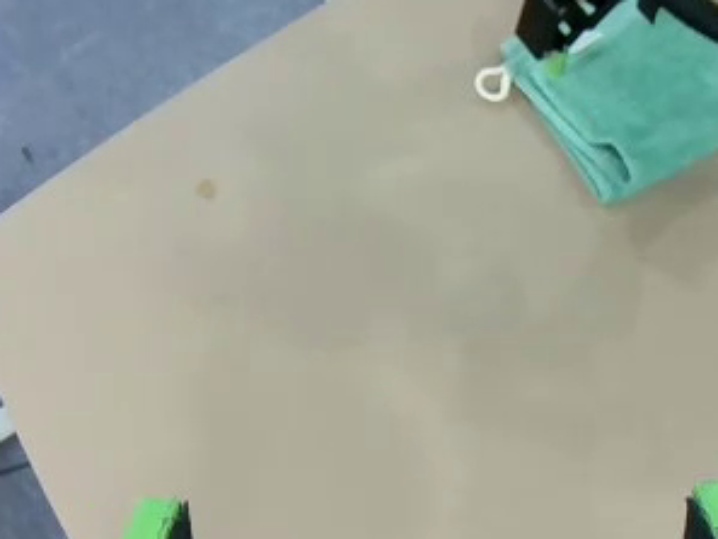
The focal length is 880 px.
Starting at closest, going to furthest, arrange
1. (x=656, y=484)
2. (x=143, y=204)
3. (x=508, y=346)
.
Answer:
1. (x=656, y=484)
2. (x=508, y=346)
3. (x=143, y=204)

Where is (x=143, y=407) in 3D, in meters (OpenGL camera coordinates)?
(-0.183, -0.116, -0.724)

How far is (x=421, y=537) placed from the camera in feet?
2.16

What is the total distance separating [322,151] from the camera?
0.76 metres

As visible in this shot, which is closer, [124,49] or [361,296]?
[361,296]

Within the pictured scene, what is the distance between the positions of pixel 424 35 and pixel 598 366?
335 millimetres

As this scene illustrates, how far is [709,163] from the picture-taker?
0.70 metres

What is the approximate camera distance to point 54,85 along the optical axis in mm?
1888

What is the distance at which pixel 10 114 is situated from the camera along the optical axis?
1.89m

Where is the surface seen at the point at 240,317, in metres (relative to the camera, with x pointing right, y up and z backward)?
(-0.100, -0.040, -0.731)

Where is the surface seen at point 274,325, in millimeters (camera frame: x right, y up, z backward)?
(-70, -46, -725)

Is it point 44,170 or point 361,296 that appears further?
point 44,170

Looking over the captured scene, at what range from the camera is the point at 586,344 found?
68.0 centimetres

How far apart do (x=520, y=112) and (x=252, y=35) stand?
1215mm

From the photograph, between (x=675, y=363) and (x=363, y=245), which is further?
(x=363, y=245)

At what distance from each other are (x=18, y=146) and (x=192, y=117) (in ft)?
4.06

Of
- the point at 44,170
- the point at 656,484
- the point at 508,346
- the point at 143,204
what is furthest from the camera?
the point at 44,170

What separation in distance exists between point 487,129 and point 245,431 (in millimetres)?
326

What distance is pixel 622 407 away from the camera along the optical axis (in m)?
0.66

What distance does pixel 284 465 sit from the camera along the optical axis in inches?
27.23

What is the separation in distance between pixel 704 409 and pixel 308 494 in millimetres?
322

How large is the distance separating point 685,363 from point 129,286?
0.47 meters

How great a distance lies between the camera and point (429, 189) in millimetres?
737
